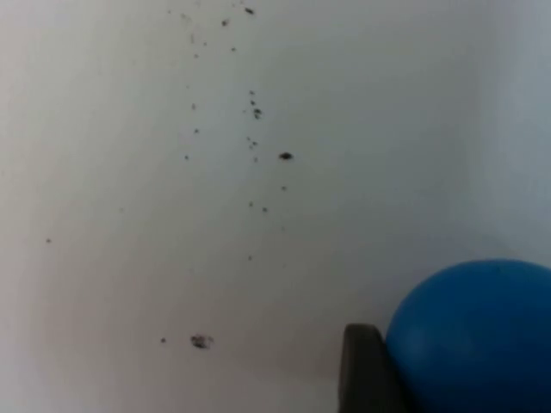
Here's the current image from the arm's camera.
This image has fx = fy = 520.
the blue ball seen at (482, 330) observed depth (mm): 88
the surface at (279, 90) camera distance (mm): 113
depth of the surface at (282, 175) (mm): 116
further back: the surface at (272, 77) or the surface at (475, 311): surface at (272, 77)
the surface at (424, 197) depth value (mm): 116
